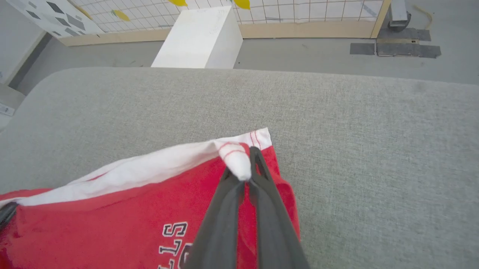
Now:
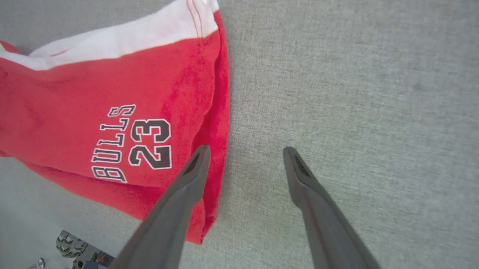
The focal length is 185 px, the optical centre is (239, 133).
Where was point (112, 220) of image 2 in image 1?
out of view
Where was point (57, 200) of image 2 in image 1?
out of view
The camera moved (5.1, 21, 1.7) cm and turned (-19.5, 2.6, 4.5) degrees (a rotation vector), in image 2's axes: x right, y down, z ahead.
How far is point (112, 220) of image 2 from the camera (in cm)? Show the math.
Match in image 1: out of view, so can't triangulate
Estimated depth: about 17.3 cm
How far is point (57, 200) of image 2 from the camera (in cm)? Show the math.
Match in image 1: out of view, so can't triangulate
Estimated depth: about 19.3 cm
